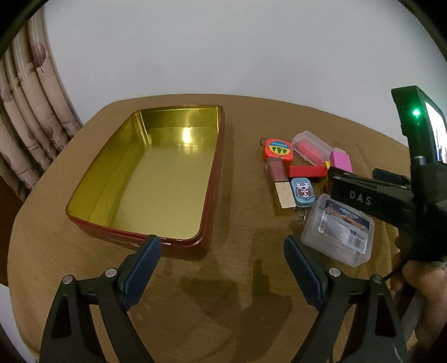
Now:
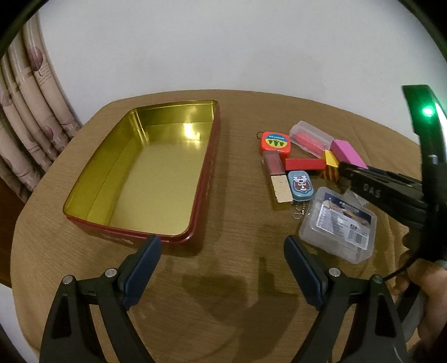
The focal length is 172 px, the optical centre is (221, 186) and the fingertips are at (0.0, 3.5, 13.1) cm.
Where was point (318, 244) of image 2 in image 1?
[318, 248]
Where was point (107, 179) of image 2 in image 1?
[109, 180]
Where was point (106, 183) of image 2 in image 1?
[108, 185]
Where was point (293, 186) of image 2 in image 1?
[296, 193]
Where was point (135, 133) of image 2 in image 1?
[138, 135]
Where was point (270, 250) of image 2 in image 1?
[272, 254]
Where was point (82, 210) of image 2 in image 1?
[84, 212]
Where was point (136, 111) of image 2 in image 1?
[140, 113]
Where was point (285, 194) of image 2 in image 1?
[289, 200]
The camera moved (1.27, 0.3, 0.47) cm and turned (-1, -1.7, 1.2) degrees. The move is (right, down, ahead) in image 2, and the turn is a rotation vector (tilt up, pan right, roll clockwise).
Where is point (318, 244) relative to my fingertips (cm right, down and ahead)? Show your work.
Same point in image 1: (318, 248)
Lens distortion: too large to triangulate
Depth by eye: about 16.5 cm
Right of the camera: about 11.0 cm
Down from the camera: about 6.5 cm
From the fingertips = (right, down, depth) - fingertips = (11.0, 6.5, 16.5) - (0.0, 3.5, 13.1) = (11.0, 3.0, 3.4) cm
Between the fingers? no
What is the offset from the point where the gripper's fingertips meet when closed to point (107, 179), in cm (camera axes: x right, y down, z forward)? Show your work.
Same point in image 1: (109, 180)
Lens distortion: too large to triangulate
Depth by eye: about 22.1 cm
Right of the camera: about -17.6 cm
Down from the camera: about -1.2 cm
From the fingertips = (right, down, depth) - fingertips = (-17.6, -1.2, 22.1) - (0.0, 3.5, 13.1) = (-17.6, -4.7, 9.0) cm
Between the fingers? no
